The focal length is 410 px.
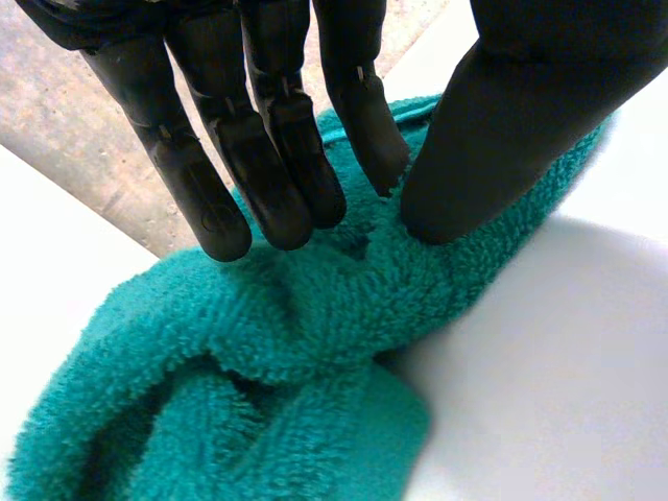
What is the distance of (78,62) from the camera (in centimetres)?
41.1

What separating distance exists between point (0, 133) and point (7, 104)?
29mm

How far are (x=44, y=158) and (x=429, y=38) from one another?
1.428 ft

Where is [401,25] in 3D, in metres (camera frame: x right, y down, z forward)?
(0.079, -0.273, 0.485)

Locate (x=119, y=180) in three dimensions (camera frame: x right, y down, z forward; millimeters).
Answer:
(-236, -81, 446)

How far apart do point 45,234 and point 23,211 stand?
29 millimetres

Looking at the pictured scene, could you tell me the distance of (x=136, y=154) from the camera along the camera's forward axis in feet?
1.457

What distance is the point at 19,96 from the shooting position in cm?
40.4

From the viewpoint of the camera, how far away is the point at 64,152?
425 mm

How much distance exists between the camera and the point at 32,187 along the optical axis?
387 mm

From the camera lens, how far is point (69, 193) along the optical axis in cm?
43.5

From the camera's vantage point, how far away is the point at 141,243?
46.7cm

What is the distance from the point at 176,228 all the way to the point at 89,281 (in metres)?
0.137

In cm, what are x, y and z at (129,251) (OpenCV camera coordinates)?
(-21.6, -0.3, 43.0)

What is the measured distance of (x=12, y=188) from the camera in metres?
0.364

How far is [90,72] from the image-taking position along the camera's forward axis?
41.5 cm
